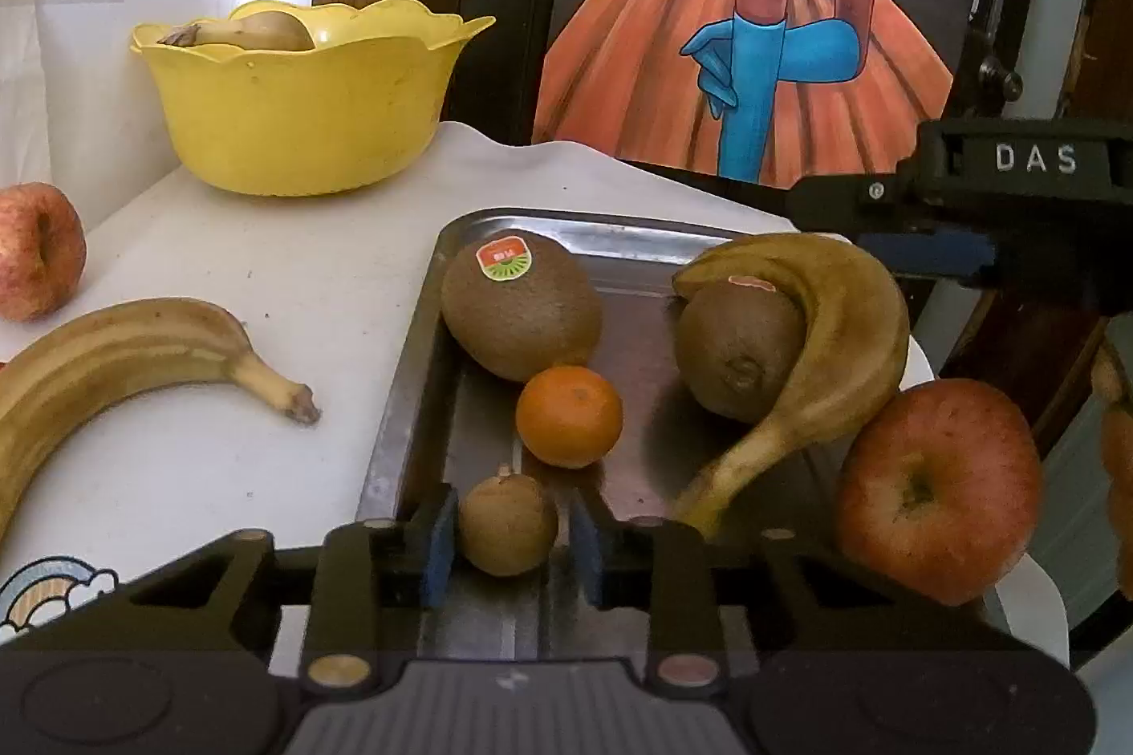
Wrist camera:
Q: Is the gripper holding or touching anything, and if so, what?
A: Nothing clearly held; a small round brown fruit sits between its jaws
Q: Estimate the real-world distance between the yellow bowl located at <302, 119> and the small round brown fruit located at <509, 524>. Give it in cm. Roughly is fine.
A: approximately 22 cm
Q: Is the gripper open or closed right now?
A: The gripper is open, with a gap between its two jaws.
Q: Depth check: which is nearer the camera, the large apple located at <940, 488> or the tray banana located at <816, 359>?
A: the large apple
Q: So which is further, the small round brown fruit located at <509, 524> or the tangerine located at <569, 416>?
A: the tangerine
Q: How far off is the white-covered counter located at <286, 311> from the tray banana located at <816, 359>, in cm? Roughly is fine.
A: approximately 20 cm
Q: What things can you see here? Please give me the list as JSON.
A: ["yellow bowl with a wavy rim", "bananas", "apples", "kiwis", "small orange citrus fruit", "small round brown fruit", "metal tray", "white-covered table", "painting of an orange skirt and blue gloves", "black gripper"]
